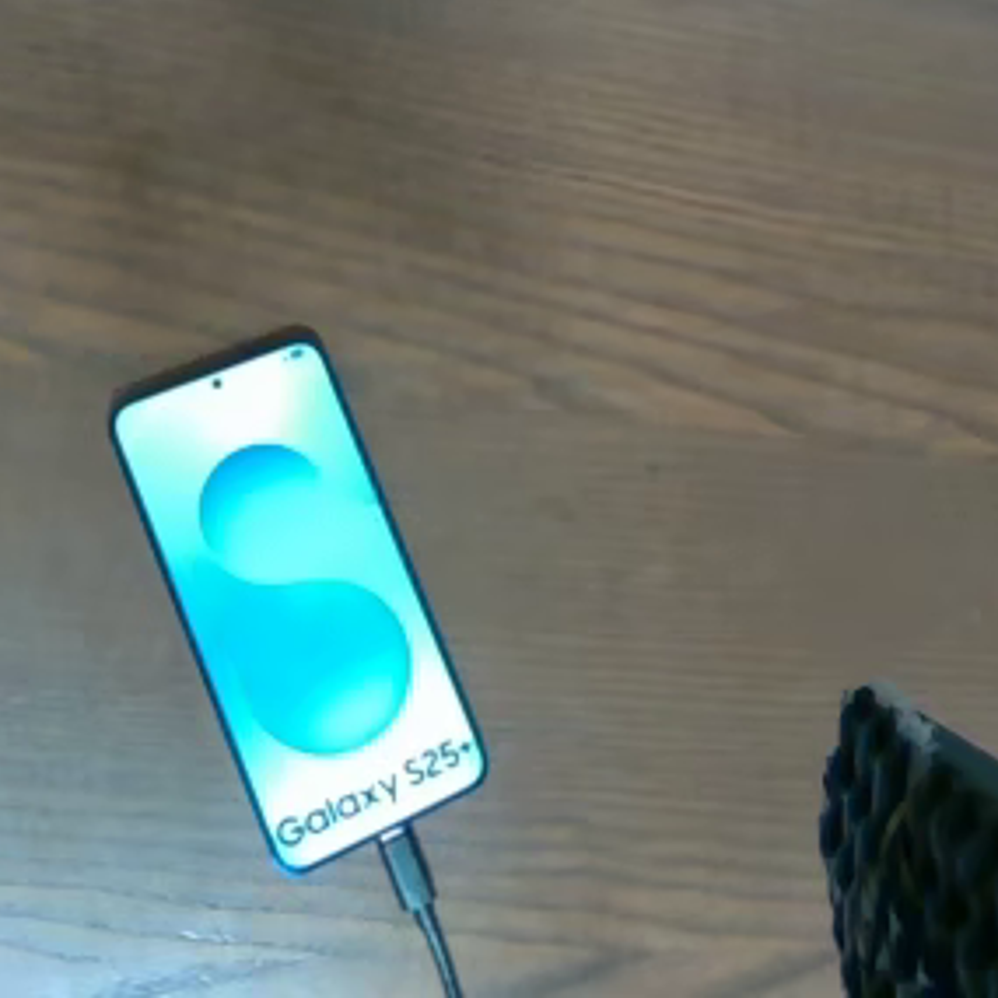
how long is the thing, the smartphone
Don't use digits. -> six inches
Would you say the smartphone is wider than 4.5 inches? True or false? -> false
